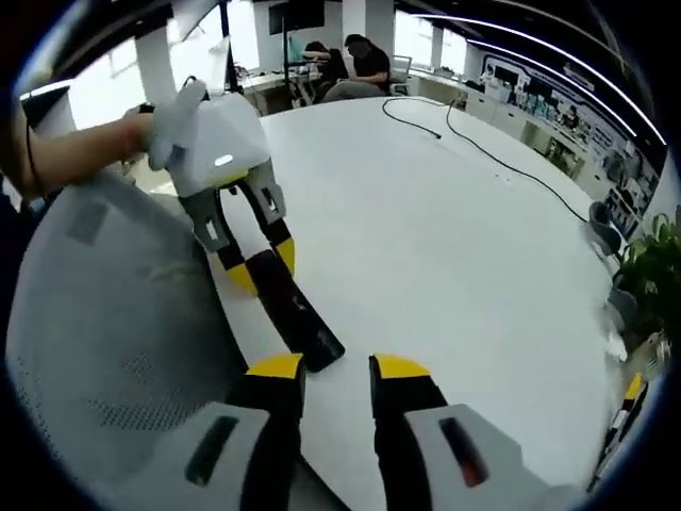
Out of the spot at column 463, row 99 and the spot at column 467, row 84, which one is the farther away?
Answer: the spot at column 463, row 99
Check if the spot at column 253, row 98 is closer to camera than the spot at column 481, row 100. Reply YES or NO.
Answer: NO
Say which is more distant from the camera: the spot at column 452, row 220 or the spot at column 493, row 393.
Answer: the spot at column 452, row 220
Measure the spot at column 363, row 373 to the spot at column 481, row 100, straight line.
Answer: 2.87 m
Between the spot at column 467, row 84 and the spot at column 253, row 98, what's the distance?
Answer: 3.01 m
